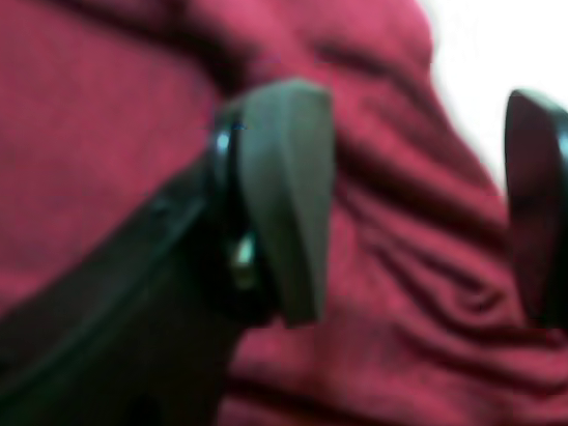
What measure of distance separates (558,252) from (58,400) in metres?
0.067

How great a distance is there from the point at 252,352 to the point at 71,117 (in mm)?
79

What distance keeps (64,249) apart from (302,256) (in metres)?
0.086

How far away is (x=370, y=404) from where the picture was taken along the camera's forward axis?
0.159 m

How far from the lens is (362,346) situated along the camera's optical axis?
6.43 inches

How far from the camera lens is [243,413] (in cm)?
15.6

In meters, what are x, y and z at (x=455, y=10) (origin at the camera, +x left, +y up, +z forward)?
(-0.063, 0.075, 0.197)

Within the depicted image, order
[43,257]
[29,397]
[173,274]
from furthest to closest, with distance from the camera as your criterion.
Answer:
1. [43,257]
2. [173,274]
3. [29,397]

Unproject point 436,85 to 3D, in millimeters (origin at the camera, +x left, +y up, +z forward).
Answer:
(-51, 42, 181)

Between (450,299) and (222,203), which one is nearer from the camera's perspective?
(222,203)

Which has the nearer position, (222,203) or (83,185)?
(222,203)

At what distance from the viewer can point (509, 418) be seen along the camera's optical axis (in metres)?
0.164

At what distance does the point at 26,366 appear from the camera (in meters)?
0.062

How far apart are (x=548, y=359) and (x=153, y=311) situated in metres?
0.139

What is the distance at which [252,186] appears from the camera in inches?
3.41

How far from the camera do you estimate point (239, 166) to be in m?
0.087

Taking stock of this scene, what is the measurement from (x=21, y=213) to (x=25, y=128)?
2.3 centimetres

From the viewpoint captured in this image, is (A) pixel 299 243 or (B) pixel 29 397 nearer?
(B) pixel 29 397

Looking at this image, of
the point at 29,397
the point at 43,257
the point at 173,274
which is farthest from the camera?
the point at 43,257

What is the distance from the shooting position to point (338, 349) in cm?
16.2

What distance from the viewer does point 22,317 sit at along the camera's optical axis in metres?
0.071

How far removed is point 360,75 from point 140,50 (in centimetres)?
6.4

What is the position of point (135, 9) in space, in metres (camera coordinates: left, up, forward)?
(0.041, 0.059, 0.174)
